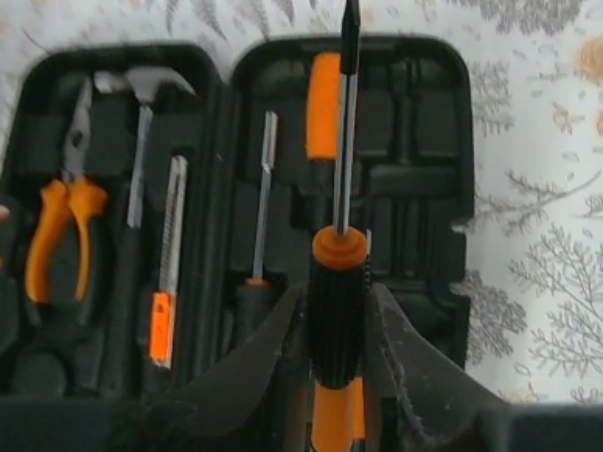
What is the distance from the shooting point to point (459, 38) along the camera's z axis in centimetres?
36.6

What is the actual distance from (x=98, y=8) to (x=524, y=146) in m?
0.31

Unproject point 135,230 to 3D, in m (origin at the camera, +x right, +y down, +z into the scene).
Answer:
(-0.102, 0.003, 0.383)

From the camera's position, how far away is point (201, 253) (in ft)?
1.17

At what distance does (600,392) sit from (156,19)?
368 millimetres

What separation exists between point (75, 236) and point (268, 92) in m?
0.15

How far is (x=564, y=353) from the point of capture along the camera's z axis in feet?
1.06

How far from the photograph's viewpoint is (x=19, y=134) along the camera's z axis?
0.41 meters

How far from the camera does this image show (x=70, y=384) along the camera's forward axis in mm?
387

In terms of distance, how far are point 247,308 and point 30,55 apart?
26.4cm

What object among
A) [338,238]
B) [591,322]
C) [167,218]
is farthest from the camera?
[167,218]

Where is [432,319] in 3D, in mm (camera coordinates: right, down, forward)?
(72, 51, 330)

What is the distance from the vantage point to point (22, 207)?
397 millimetres

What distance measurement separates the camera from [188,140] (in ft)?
1.23

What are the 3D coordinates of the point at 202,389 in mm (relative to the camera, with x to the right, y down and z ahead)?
(-14, 23, 85)

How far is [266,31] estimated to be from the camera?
40.4 centimetres

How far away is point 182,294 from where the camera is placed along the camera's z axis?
1.185ft

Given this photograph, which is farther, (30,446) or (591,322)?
(591,322)

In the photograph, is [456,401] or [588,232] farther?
[588,232]

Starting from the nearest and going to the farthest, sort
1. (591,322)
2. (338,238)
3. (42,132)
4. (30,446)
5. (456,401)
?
(30,446) → (456,401) → (338,238) → (591,322) → (42,132)

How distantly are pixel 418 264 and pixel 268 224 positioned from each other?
90mm

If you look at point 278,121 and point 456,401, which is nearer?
point 456,401

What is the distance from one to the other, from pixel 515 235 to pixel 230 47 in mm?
221
